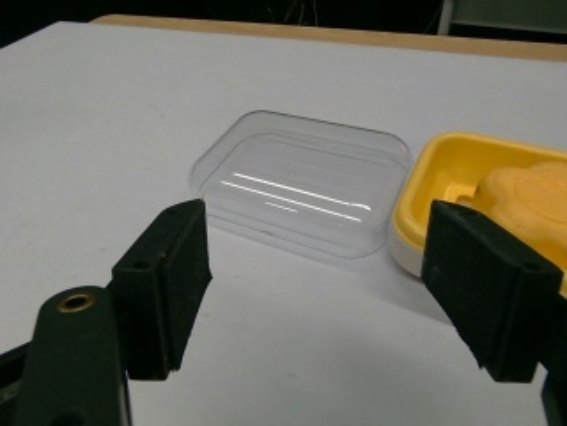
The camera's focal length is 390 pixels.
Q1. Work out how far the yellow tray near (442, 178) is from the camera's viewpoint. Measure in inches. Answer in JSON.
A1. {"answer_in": 9.1}

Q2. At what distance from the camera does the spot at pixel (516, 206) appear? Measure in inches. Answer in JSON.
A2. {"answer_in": 6.6}

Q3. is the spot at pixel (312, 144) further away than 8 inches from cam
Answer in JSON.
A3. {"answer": true}

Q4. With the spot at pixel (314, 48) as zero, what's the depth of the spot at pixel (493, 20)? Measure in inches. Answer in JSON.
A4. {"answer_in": 36.0}

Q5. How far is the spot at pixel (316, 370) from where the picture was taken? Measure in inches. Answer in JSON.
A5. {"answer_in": 6.8}

